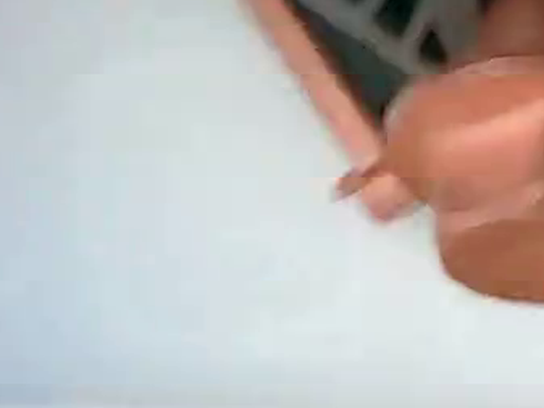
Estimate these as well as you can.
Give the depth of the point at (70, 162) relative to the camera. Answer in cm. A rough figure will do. 26 centimetres
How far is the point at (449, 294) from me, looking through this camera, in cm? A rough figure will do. 26 centimetres
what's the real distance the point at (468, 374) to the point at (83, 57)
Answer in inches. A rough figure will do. 7 inches
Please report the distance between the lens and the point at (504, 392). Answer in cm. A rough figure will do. 25 centimetres
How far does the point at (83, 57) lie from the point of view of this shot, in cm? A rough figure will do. 27 centimetres
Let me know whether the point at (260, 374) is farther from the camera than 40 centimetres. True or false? False
